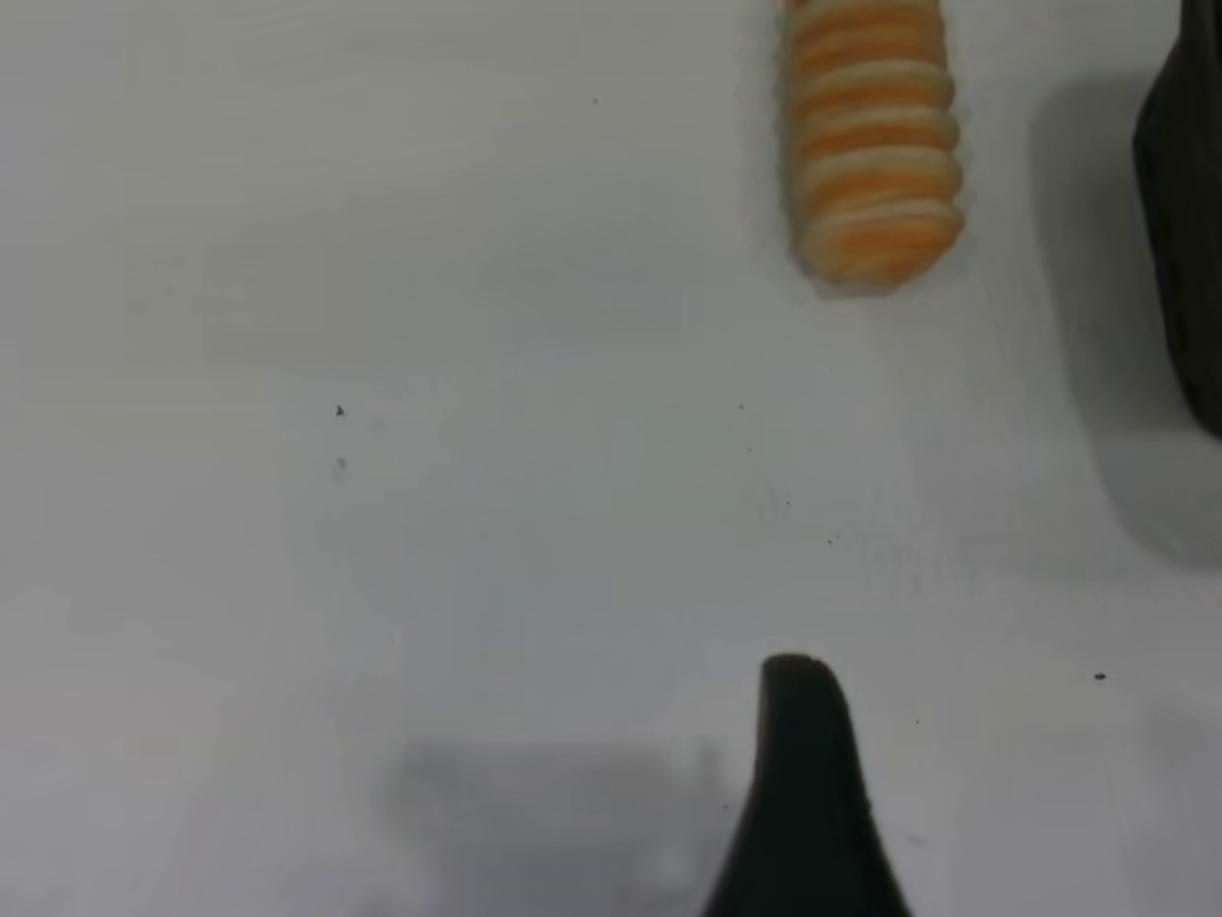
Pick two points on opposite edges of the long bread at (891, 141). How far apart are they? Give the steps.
Physical size ≈ 6.4 cm
Endpoints: (786, 147), (959, 138)
Apparent size = √((959 - 786)² + (147 - 138)²) = 173 px
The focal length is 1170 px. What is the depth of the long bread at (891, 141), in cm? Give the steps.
Distance = focal length · physical size / apparent size = 1170 · 6.4 / 173 = 43.3 cm
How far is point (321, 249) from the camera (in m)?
0.463
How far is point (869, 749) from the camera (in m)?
0.420
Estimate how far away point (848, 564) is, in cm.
43.6
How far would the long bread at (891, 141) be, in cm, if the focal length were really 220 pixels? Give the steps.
Distance = focal length · physical size / apparent size = 220 · 6.4 / 173 = 8.1 cm
